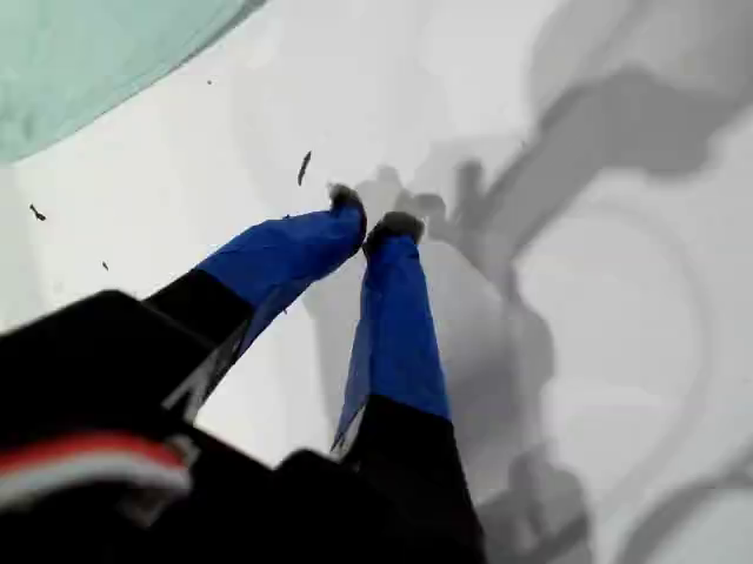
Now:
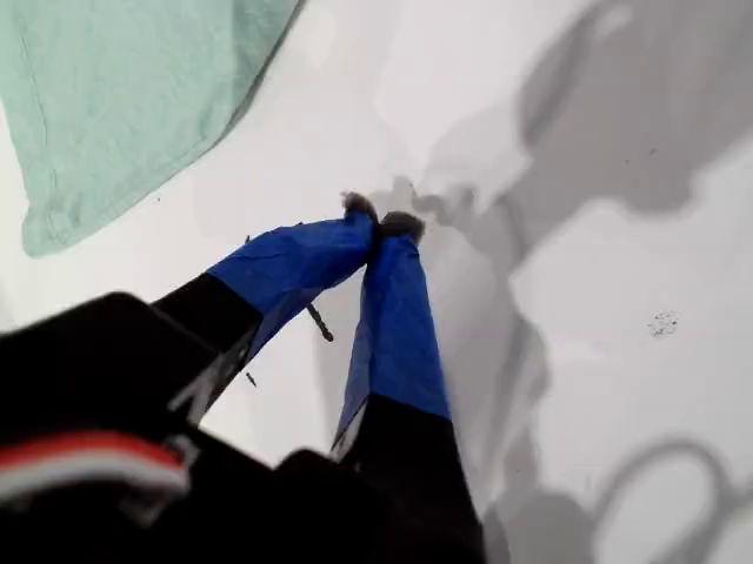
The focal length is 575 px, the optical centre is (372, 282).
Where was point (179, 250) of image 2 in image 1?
[201, 149]
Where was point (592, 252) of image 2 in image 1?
[743, 295]
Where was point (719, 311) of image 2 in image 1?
out of view
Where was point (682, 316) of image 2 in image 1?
out of view
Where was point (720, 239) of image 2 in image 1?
out of view
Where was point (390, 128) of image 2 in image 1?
[517, 73]
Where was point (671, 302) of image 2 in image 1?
out of view
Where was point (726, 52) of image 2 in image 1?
out of view
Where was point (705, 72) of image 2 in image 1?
out of view
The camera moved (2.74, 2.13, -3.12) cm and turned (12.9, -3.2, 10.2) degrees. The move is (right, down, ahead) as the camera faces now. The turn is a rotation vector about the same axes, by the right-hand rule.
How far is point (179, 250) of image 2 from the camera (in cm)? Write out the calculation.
Match in image 1: (201, 149)
Lens distortion: small
Without the rotation = (201, 149) rotated by (-12.9, 3.2, -10.2) degrees = (230, 309)
Shift in y = 309 − 250 = 59 px
Pixels from centre = 309 − 282 = 27 px
Depth = (focal length × move down − pixels from centre × move ahead) ÷ shift = (575 × 2.13 − 27 × (-3.12)) ÷ 59 = (1224.75 − (-84.24)) ÷ 59 = 1308.99 ÷ 59 = 22.2 cm
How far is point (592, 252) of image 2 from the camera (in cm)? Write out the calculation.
Match in image 1: (743, 295)
Lens distortion: small
Without the rotation = (743, 295) rotated by (-12.9, 3.2, -10.2) degrees = (806, 356)
Shift in x = 806 − 592 = 214 px
Pixels from centre = 806 − 372 = 434 px
Depth = (focal length × move right − pixels from centre × move ahead) ÷ shift = (575 × 2.74 − 434 × (-3.12)) ÷ 214 = (1575.5 − (-1354.08)) ÷ 214 = 2929.58 ÷ 214 = 13.7 cm
